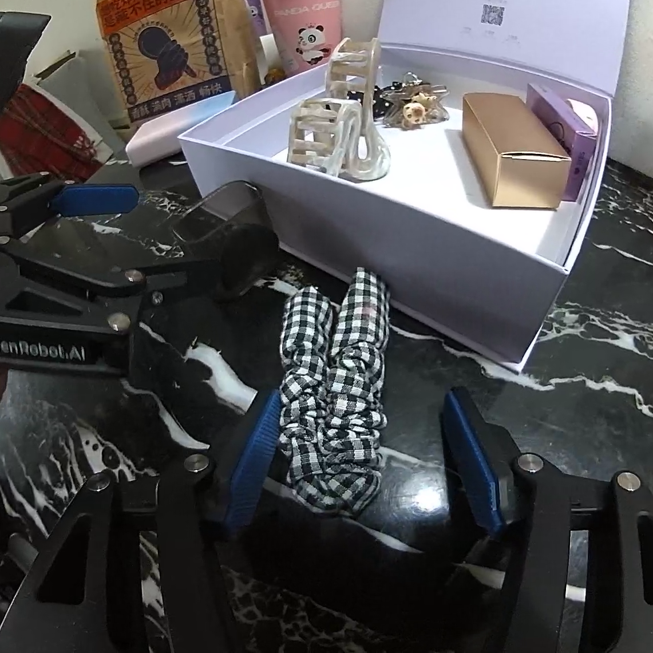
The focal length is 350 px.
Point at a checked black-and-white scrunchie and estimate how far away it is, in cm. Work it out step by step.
Position in the image: (337, 391)
Endpoints: (280, 390), (382, 393)
Size in pixels = √((382 − 280)² + (393 − 390)²) = 102 px
True size ≈ 3.6 cm
Depth = focal length × true size ÷ size in pixels = 350 × 3.6 ÷ 102 = 12.4 cm
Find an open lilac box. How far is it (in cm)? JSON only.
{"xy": [371, 230], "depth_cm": 13.4}
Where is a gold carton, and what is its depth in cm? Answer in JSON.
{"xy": [507, 155], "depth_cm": 16.6}
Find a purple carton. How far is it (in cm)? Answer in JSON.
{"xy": [566, 138], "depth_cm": 16.9}
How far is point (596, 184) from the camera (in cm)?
11.9
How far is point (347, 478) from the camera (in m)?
0.102
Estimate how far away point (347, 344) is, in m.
0.125
